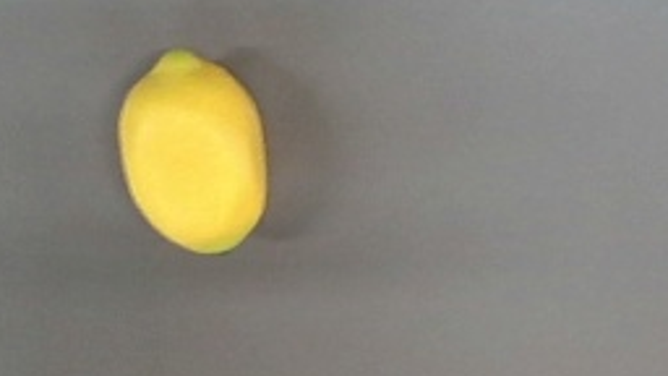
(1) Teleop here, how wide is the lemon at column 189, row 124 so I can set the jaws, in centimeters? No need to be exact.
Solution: 6
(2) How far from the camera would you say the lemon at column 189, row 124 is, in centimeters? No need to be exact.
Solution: 43
